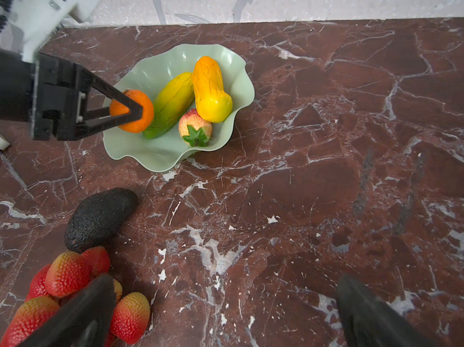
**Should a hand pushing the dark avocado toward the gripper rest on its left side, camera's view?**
yes

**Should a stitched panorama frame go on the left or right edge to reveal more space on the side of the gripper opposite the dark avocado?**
right

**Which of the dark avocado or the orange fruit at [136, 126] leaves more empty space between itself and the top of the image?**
the dark avocado

